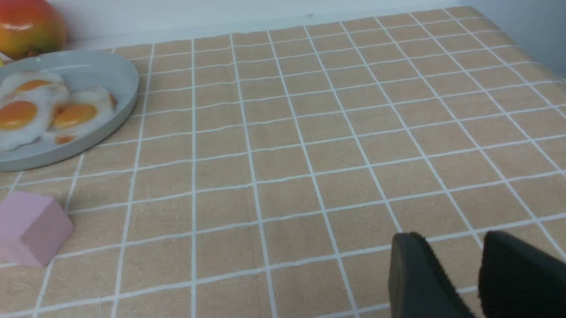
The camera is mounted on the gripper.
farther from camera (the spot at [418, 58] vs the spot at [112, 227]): The spot at [418, 58].
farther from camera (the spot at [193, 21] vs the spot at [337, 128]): The spot at [193, 21].
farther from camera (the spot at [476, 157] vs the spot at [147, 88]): The spot at [147, 88].
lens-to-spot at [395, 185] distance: 31.2cm.
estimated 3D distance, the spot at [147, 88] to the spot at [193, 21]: 15.4cm.
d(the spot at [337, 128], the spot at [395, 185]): 8.3cm.
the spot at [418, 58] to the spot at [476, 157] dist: 16.6cm.
